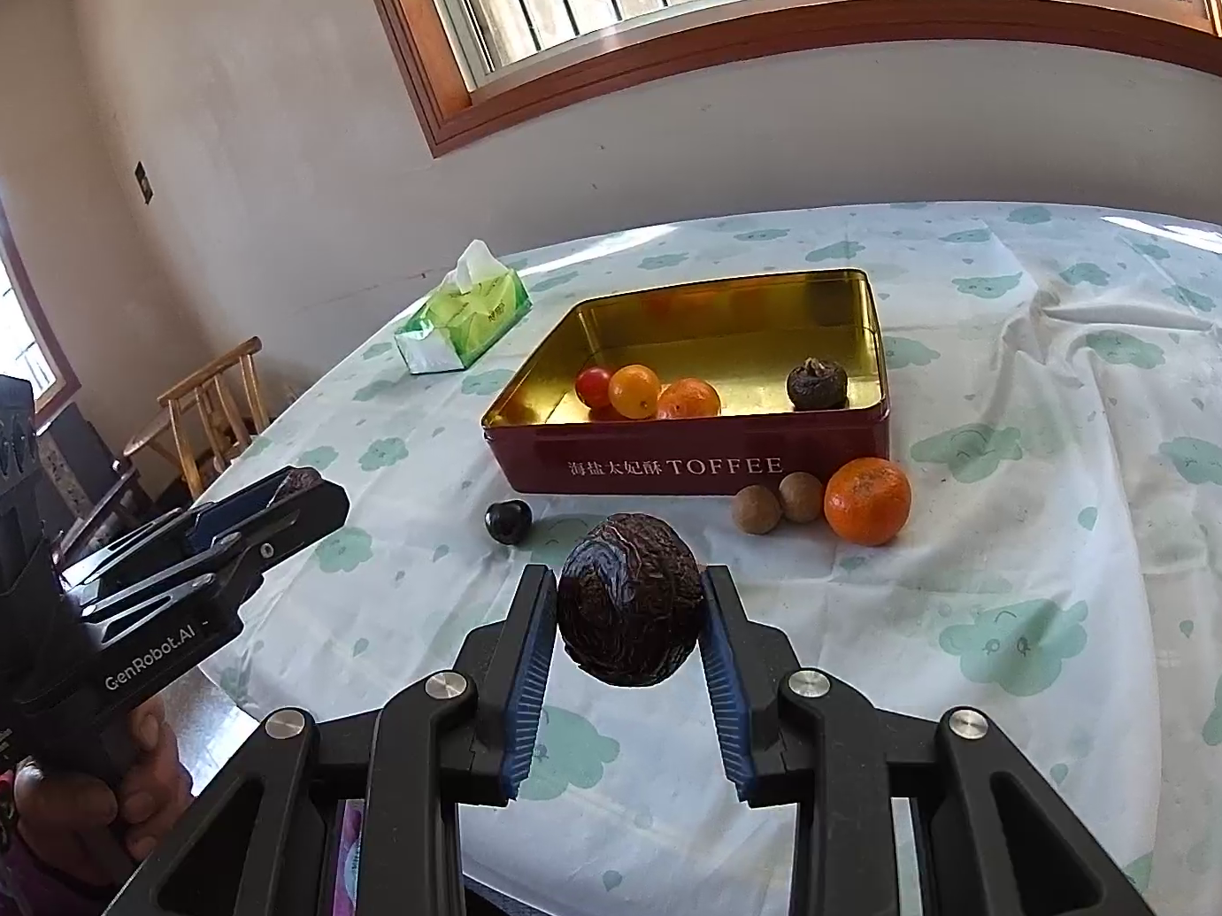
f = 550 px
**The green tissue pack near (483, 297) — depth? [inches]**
about 21.9 inches

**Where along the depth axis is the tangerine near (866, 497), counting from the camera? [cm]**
about 22.1 centimetres

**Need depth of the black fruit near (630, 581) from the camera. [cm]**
about 10.3 centimetres

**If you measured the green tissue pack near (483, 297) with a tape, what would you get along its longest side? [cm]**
about 15.6 centimetres

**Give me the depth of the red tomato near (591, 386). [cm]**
about 38.2 centimetres

